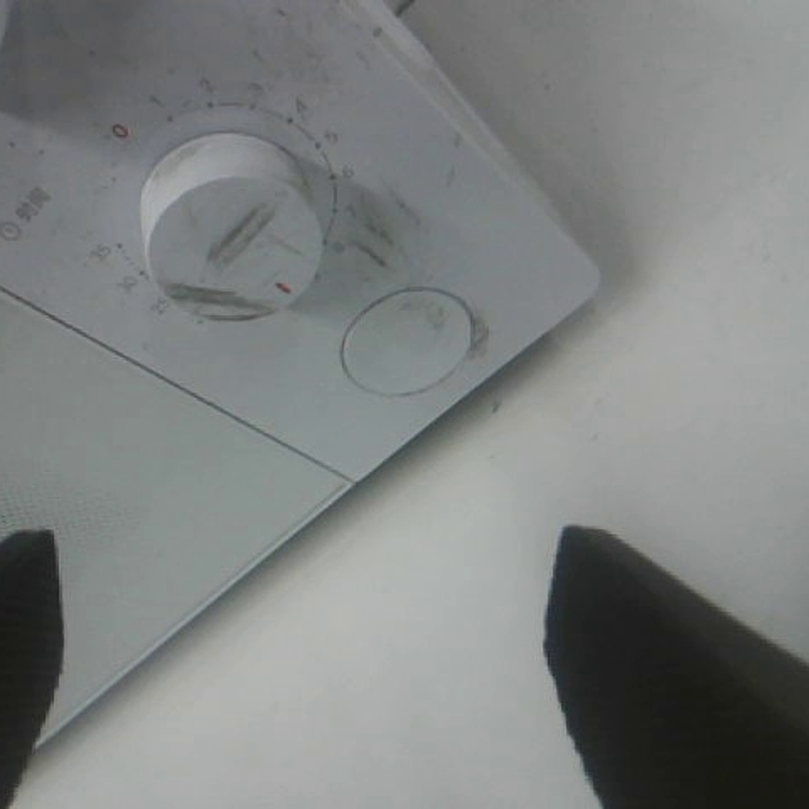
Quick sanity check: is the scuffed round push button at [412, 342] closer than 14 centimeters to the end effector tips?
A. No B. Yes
B.
